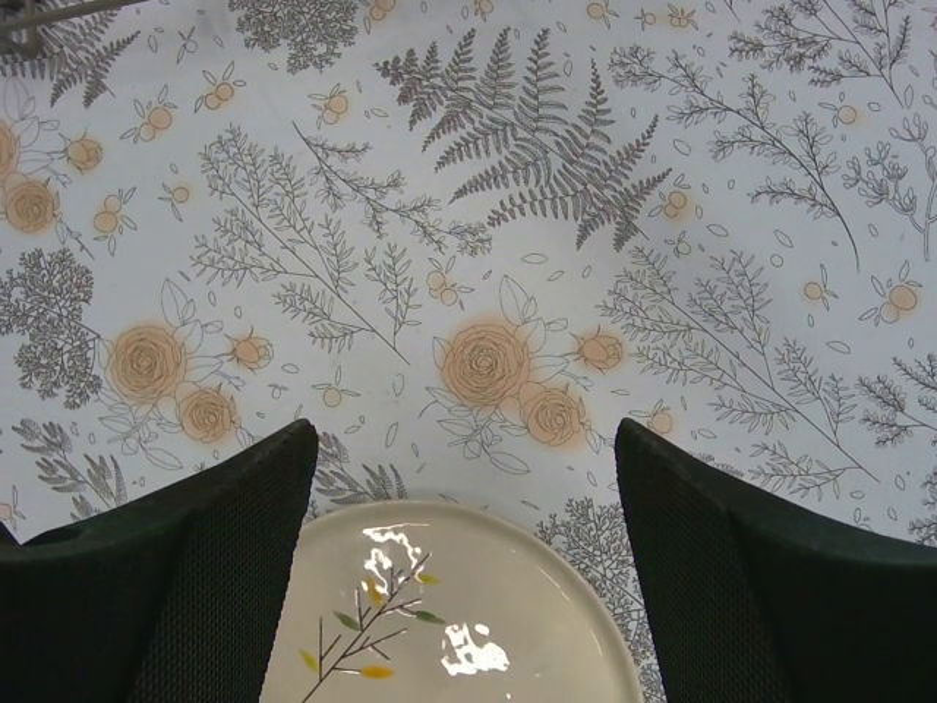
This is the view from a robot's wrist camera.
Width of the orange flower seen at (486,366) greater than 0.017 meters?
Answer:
yes
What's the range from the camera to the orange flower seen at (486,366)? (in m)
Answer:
about 0.281 meters
